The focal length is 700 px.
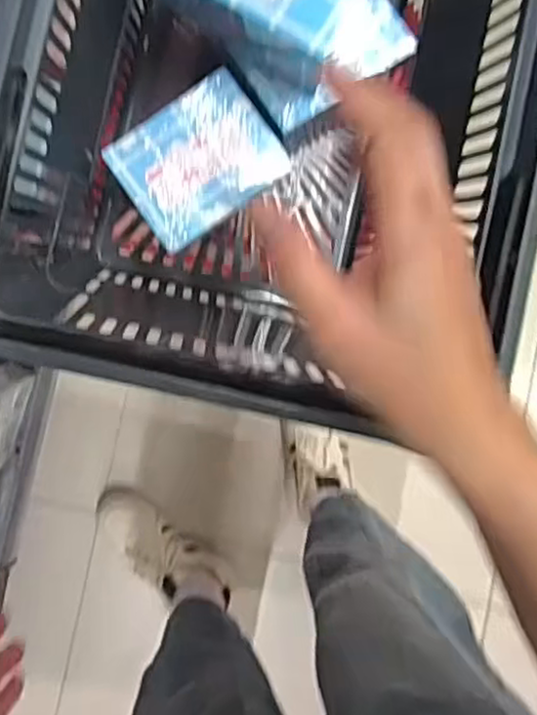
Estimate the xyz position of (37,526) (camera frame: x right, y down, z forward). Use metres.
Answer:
(-0.355, 0.244, 1.080)

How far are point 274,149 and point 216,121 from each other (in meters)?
0.048

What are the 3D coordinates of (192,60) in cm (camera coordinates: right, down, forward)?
(-7.0, -27.4, 59.5)

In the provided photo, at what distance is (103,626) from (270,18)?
948 millimetres

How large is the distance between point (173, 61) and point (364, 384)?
1.466 feet

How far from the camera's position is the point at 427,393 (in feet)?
0.846

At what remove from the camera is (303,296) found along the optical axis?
254mm

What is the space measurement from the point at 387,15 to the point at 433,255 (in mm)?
301

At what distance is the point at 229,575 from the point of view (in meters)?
1.100

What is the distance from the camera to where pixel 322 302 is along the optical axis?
9.93 inches

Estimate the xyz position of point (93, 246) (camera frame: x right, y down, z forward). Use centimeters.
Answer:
(-16.0, -10.2, 60.3)

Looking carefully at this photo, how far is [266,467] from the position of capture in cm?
107.9

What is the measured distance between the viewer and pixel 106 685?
1.091 meters

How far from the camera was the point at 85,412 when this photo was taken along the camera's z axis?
1.048 meters

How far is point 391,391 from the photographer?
0.260 m

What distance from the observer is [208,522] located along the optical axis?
1097mm
